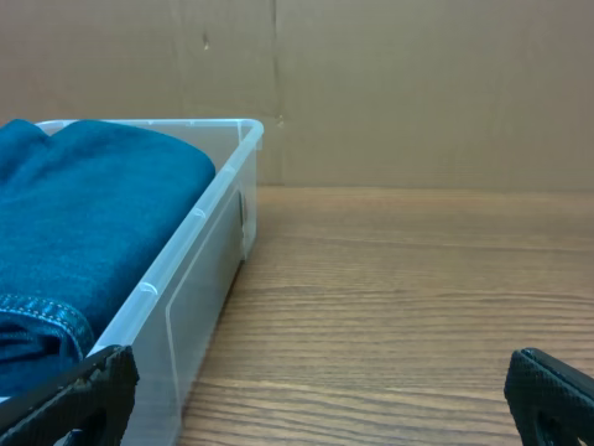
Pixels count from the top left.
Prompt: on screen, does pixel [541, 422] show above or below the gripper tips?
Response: Below.

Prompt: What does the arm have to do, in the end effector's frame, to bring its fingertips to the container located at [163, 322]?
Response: Left by 0.086 metres, down by 0.070 metres, forward by 0.103 metres.

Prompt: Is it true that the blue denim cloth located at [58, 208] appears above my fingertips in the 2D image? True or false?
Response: True.

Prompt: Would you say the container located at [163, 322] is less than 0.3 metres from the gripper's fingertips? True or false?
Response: True.

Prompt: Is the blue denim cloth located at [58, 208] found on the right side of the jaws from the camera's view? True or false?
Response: False.

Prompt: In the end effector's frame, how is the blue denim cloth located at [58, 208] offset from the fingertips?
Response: Left by 0.192 metres, down by 0.041 metres, forward by 0.194 metres.

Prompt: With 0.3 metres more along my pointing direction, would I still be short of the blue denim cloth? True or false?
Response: False.

